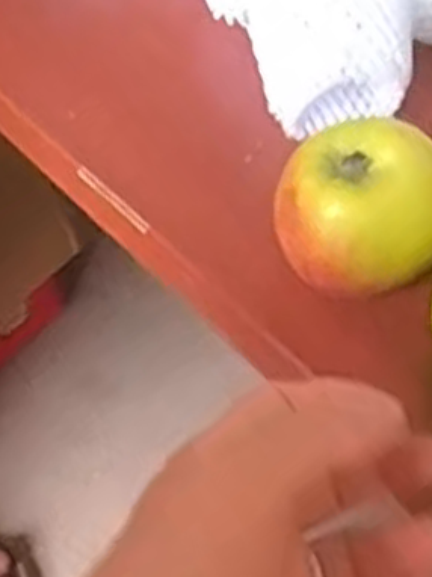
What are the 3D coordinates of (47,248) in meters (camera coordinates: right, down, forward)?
(-0.121, -0.029, 0.771)

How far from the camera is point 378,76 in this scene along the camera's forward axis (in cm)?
46.2

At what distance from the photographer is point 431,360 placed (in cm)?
42.1

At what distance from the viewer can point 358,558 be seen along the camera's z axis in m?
0.312

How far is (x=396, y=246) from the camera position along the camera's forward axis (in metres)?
0.408

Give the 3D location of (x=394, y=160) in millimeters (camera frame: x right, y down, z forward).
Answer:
(67, -48, 402)

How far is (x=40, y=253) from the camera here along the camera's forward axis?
770 mm

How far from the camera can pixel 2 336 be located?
0.898 meters

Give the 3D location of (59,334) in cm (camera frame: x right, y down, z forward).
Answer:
(-14.1, 4.1, 97.6)

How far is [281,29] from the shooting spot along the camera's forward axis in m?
0.497

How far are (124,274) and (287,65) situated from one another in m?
0.505

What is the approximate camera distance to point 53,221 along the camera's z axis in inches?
30.03

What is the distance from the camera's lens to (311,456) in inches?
10.28
